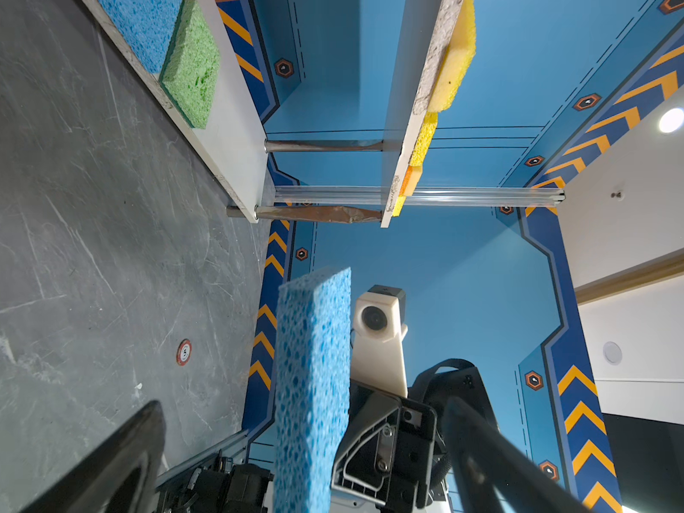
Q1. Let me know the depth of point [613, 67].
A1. 25.3 in

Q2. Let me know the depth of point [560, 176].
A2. 37.8 in

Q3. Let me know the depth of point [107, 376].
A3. 12.0 in

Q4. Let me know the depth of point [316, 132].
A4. 31.7 in

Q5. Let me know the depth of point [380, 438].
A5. 8.6 in

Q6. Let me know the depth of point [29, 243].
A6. 8.5 in

